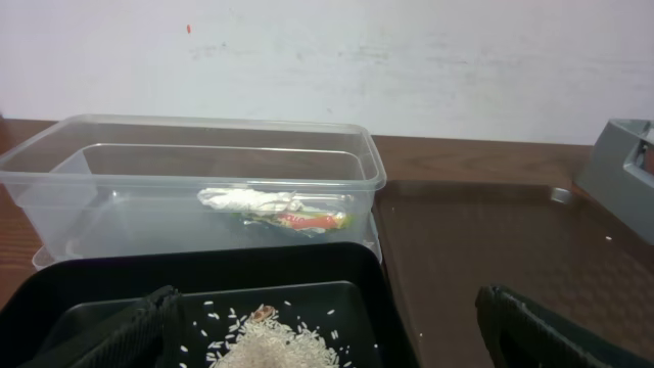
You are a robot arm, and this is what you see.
Question: Which of the two, the black tray at (124,275) or the wrapper at (268,208), is closer to the fingers of the gripper?
Answer: The wrapper

Question: Does the end effector need a leftward or rightward shift to align with the brown tray at (480,240)?
Answer: Right

